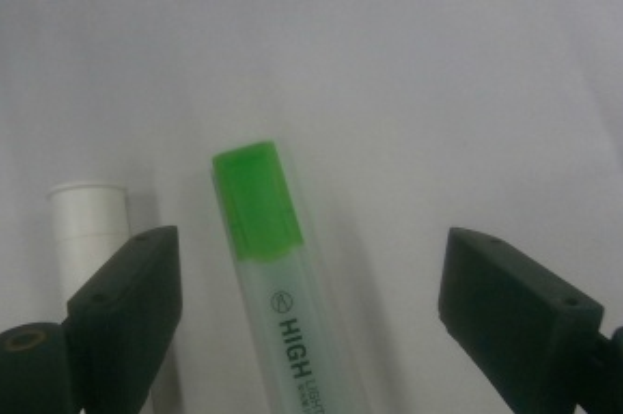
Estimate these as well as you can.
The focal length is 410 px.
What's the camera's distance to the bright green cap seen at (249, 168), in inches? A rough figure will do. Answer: 6 inches
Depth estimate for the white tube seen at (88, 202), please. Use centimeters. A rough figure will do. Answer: 13 centimeters
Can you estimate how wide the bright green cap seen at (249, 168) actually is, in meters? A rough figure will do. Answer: 0.02 meters
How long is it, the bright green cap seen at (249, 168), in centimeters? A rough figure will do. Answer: 4 centimeters
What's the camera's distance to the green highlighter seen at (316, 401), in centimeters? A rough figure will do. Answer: 13 centimeters
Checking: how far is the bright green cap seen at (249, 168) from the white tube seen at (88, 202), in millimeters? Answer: 55 millimeters
